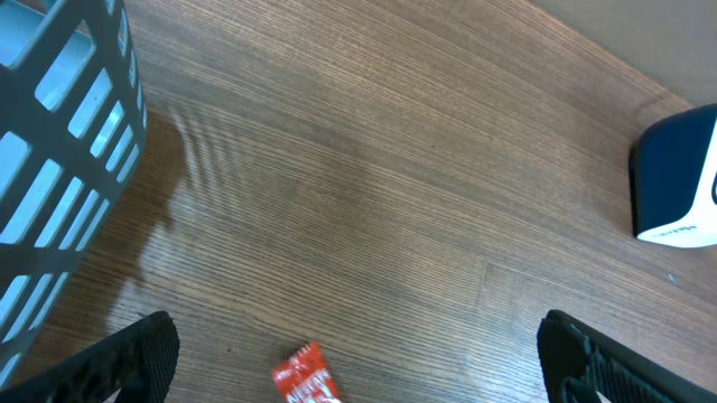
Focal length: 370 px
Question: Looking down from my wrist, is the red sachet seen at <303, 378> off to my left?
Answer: Yep

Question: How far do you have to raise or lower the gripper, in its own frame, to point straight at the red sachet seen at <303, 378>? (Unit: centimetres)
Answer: 12.9 cm down

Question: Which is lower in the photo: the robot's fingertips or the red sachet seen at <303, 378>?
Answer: The red sachet seen at <303, 378>

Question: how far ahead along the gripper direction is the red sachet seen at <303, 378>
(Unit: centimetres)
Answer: Approx. 8.6 cm

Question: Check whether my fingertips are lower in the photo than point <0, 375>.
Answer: Nope

